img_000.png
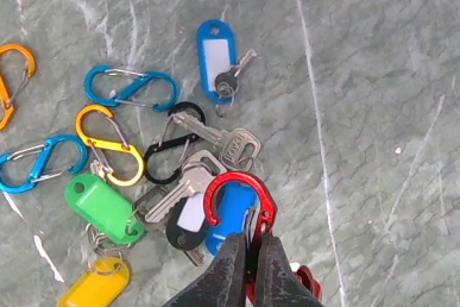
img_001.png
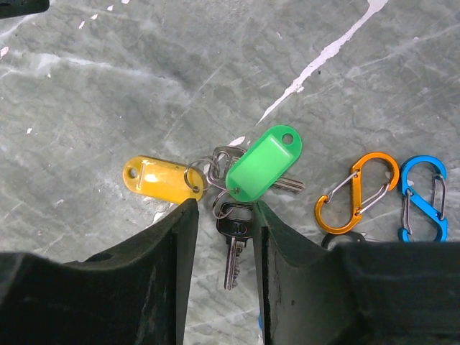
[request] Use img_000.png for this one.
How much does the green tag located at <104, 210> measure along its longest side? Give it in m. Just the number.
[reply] 0.050
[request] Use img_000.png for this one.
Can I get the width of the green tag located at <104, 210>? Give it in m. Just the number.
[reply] 0.023
